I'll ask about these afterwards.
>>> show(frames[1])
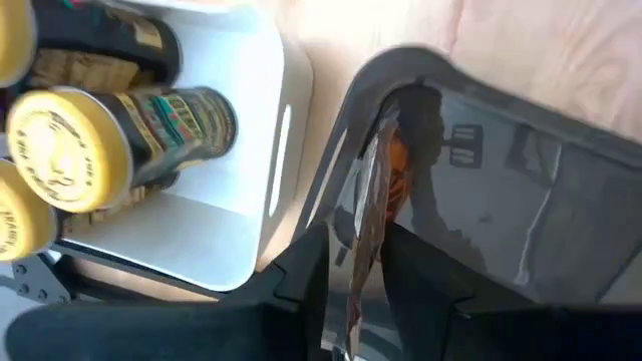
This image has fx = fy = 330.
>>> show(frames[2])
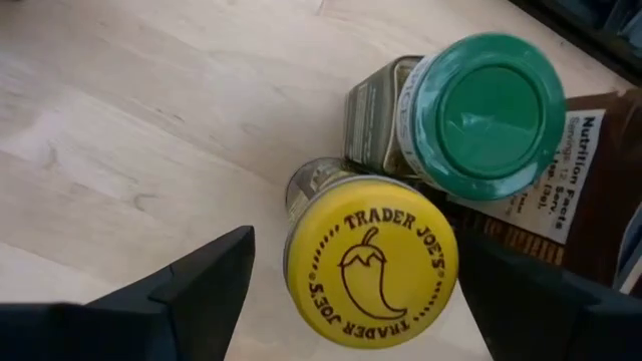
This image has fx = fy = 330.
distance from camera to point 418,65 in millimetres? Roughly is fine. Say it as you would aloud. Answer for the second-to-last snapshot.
One hundred twenty-three millimetres

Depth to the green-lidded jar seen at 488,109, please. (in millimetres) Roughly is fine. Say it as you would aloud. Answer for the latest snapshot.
Eighty-seven millimetres

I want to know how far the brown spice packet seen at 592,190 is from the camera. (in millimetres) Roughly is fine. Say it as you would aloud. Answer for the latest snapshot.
Eighty-eight millimetres

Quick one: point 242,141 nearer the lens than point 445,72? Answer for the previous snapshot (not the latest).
No

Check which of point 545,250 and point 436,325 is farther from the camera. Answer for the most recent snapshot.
Point 436,325

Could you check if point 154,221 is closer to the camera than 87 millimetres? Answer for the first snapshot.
No

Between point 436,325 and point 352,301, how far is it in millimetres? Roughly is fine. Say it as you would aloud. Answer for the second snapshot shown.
One hundred fifty-four millimetres

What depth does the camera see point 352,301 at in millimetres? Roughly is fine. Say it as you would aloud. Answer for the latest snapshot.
Eighty-nine millimetres

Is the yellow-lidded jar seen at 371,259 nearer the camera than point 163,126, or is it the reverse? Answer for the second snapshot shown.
The yellow-lidded jar seen at 371,259

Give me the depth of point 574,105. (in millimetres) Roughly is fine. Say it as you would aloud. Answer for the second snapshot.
One hundred millimetres

